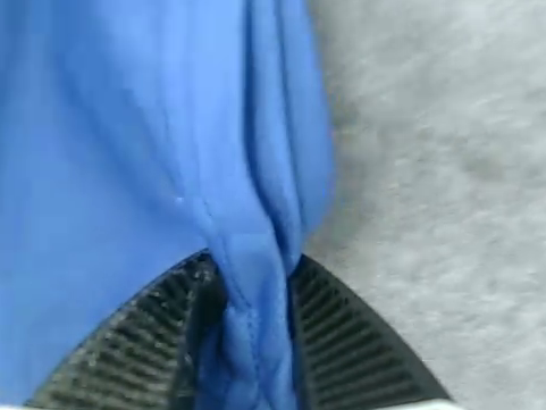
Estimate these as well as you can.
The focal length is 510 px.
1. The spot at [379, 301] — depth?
0.191m.
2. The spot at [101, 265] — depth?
0.166m.
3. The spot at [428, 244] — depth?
0.181m.
